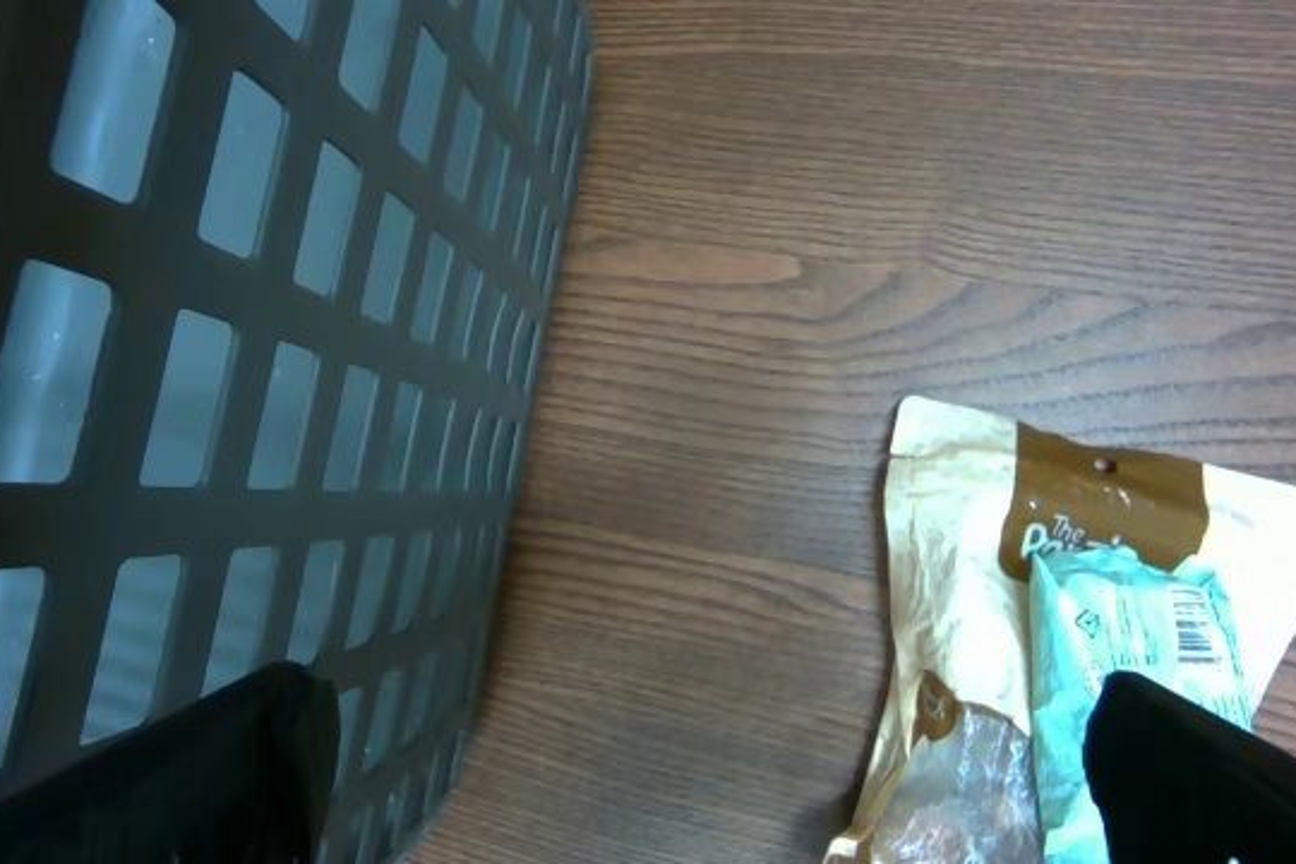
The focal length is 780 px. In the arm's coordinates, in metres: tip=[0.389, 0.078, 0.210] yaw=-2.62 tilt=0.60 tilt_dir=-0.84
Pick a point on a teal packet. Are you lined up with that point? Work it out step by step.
Teal packet: pixel (1129, 615)
Where the gripper would land, going straight down: (769, 588)
Offset right in the picture ~ 0.115 m
Offset up in the picture ~ -0.004 m
Picture right, in the arm's axes = (cos(yaw), sin(yaw)) = (cos(-2.62), sin(-2.62)) = (-0.867, -0.498)
Picture up, in the arm's axes = (-sin(yaw), cos(yaw)) = (0.498, -0.867)
Move = offset right * picture right + offset up * picture up = 0.115 * (-0.867, -0.498) + (-0.004) * (0.498, -0.867) = (-0.102, -0.054) m
Goal = tip + move = (0.389, 0.078) + (-0.102, -0.054) = (0.287, 0.024) m
Length of the move = sqrt((-0.102)**2 + (-0.054)**2) = 0.115 m
Lined up (within 0.02 m)? 0.115 >= 0.02, so no
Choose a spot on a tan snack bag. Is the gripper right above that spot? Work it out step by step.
Tan snack bag: pixel (1006, 493)
Where the gripper would land, going straight down: (769, 588)
Offset right in the picture ~ 0.084 m
Offset up in the picture ~ 0.036 m
Picture right, in the arm's axes = (cos(yaw), sin(yaw)) = (cos(-2.62), sin(-2.62)) = (-0.867, -0.498)
Picture up, in the arm's axes = (-sin(yaw), cos(yaw)) = (0.498, -0.867)
Move = offset right * picture right + offset up * picture up = 0.084 * (-0.867, -0.498) + 0.036 * (0.498, -0.867) = (-0.055, -0.073) m
Goal = tip + move = (0.389, 0.078) + (-0.055, -0.073) = (0.334, 0.005) m
Length of the move = sqrt((-0.055)**2 + (-0.073)**2) = 0.091 m
Lined up (within 0.02 m)? 0.091 >= 0.02, so no
